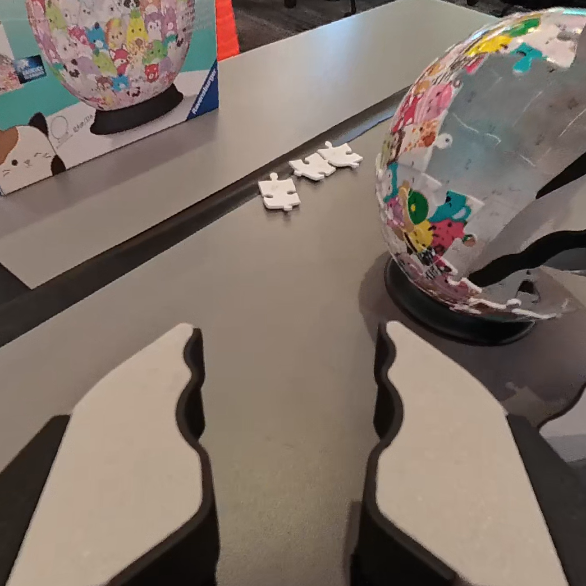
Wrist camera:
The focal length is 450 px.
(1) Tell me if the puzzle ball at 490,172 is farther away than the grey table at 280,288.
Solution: No
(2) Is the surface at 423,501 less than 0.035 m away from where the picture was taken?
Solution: No
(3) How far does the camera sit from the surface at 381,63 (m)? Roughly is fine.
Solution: It's 0.51 m away.
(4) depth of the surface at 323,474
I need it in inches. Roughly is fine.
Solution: Looks like 7 in.
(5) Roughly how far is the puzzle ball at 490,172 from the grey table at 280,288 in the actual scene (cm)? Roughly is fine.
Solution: That's roughly 12 cm.
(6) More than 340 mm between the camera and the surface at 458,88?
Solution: No
